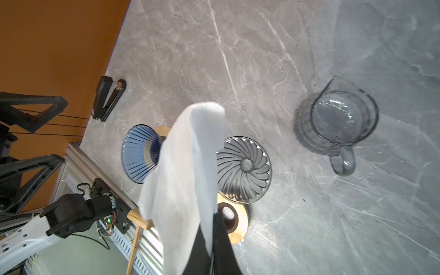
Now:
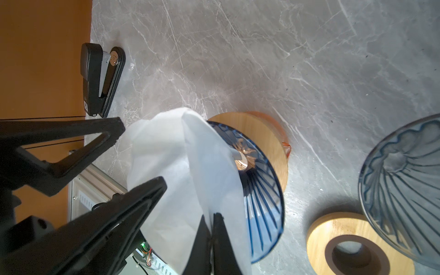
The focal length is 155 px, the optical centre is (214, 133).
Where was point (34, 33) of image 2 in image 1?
[72, 62]
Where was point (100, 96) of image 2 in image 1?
[103, 107]
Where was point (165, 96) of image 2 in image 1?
[145, 114]
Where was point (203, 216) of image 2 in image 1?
moved
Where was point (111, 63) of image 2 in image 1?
[116, 88]
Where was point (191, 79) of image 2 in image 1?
[161, 107]
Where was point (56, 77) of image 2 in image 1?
[77, 89]
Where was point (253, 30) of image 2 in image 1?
[196, 88]
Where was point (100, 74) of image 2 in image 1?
[107, 94]
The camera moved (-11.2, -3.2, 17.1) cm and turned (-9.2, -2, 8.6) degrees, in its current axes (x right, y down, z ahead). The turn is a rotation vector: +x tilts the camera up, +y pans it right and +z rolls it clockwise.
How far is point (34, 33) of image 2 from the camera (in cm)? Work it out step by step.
Same point in image 1: (72, 62)
Lens distortion: small, but non-square pixels can throw off triangulation
Depth ~ 32.1 cm
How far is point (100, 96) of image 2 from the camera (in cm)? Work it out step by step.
Same point in image 1: (103, 107)
Lens distortion: small
With the camera's turn undone = (103, 107) rotated by (9.2, 2, -8.6) degrees = (103, 99)
Disparity in x = 103 - 100 = 3 px, too small to triangulate
Depth ~ 34.3 cm
